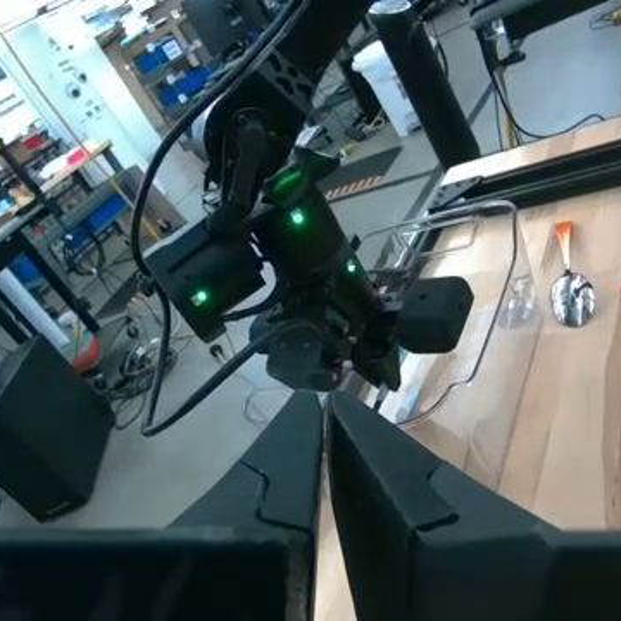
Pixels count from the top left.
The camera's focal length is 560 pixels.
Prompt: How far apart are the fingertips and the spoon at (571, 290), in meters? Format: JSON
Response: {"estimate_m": 0.449}

